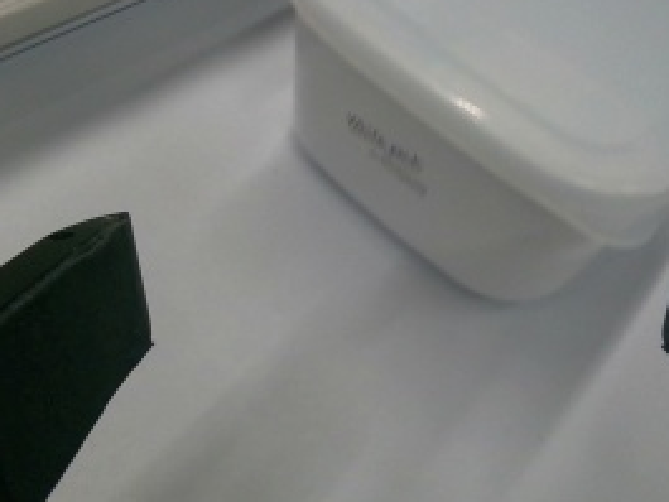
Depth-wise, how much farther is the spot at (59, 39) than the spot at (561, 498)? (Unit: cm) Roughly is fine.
Approx. 6 cm

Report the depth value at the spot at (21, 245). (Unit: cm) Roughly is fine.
Approx. 16 cm

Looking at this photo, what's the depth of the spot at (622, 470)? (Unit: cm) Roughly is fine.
Approx. 14 cm

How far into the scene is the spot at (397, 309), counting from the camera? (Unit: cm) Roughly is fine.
Approx. 16 cm

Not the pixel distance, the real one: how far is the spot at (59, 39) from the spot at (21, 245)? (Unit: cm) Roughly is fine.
Approx. 9 cm

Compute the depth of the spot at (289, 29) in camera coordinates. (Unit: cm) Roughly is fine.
Approx. 22 cm

